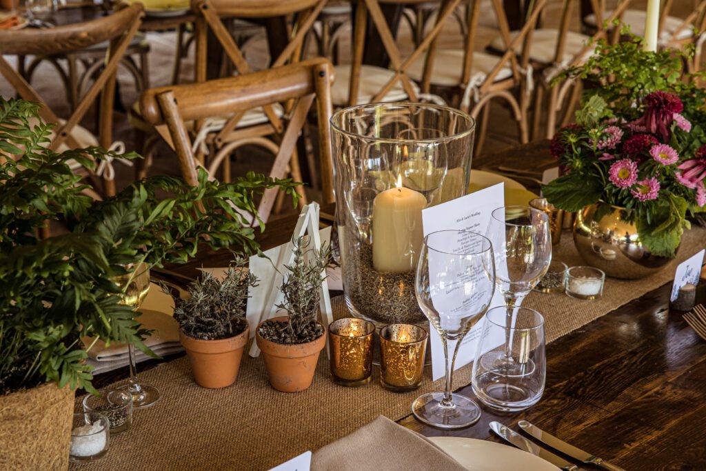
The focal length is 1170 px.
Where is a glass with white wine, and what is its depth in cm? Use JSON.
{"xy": [135, 300], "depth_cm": 133.8}
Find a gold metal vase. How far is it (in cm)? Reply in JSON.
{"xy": [613, 243], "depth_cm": 159.1}
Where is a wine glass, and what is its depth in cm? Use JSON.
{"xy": [452, 312], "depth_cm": 125.5}
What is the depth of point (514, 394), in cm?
132.5
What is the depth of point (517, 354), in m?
1.32
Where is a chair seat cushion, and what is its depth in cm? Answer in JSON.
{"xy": [455, 67], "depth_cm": 363.9}
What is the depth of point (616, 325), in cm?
149.9
